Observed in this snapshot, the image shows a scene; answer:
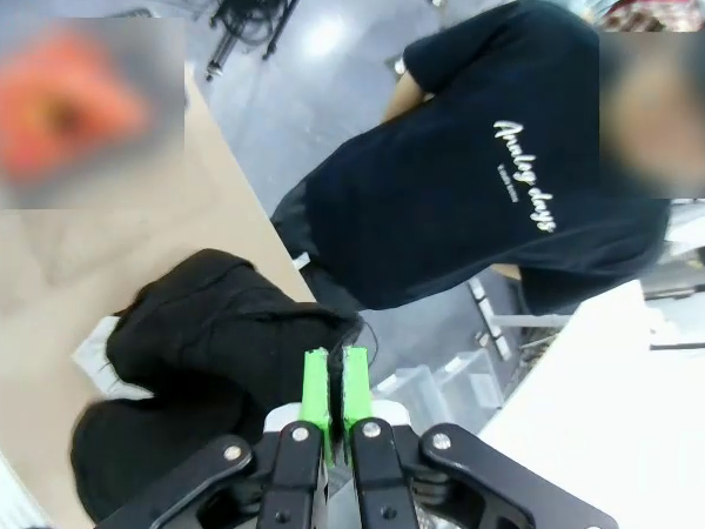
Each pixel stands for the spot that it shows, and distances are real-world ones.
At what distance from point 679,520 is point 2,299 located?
202.8cm

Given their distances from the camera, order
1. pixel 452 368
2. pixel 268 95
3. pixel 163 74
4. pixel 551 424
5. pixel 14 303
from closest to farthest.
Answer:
pixel 14 303 < pixel 163 74 < pixel 551 424 < pixel 268 95 < pixel 452 368

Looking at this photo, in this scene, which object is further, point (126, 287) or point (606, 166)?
point (126, 287)

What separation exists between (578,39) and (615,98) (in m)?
0.089

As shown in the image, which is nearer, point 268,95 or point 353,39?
point 268,95

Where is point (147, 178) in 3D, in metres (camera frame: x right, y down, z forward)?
(-0.331, -0.140, 0.628)

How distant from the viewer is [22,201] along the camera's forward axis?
50.1 cm

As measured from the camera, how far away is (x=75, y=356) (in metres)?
0.519

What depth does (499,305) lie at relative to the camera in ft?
7.559

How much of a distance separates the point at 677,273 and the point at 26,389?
10.559 ft

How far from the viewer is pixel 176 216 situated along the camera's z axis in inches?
25.42

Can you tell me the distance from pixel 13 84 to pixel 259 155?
4.301ft

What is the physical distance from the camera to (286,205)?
0.974 metres

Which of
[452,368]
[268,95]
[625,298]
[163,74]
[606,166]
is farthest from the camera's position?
[452,368]

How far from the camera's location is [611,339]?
4.331ft

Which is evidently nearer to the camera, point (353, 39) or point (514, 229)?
point (514, 229)

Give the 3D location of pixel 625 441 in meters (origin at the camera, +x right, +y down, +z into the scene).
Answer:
(1.063, 0.686, 1.326)

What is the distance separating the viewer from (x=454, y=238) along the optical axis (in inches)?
25.99

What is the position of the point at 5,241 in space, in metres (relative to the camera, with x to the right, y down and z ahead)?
(-0.524, -0.037, 0.493)

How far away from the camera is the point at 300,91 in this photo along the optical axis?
1826 millimetres

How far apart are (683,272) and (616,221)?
2.556 meters

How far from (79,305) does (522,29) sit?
2.402 ft

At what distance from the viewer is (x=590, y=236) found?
1.760 feet
